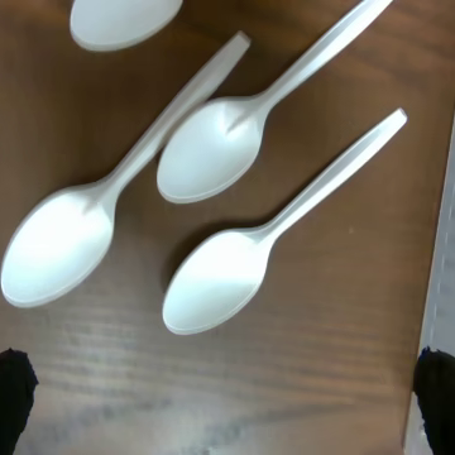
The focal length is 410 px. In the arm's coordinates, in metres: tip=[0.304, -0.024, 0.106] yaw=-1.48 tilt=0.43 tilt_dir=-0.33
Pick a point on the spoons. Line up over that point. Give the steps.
Spoons: pixel (215, 278)
Going straight down, the gripper lands at: (177, 283)
Gap right in the picture ≈ 0.019 m
Gap up in the picture ≈ 0.001 m
Picture right, in the arm's axes = (cos(yaw), sin(yaw)) = (cos(-1.48), sin(-1.48)) = (0.091, -0.996)
Picture up, in the arm's axes = (-sin(yaw), cos(yaw)) = (0.996, 0.091)
Move = gap right · picture right + gap up · picture up = 0.019 · (0.091, -0.996) + 0.001 · (0.996, 0.091) = (0.003, -0.019) m
Target = tip + move = (0.304, -0.024) + (0.003, -0.019) = (0.307, -0.043) m
Length of the move = √(0.003² + (-0.019)²) = 0.019 m
Lined up already (within 0.02 m)? 0.019 < 0.02, so yes
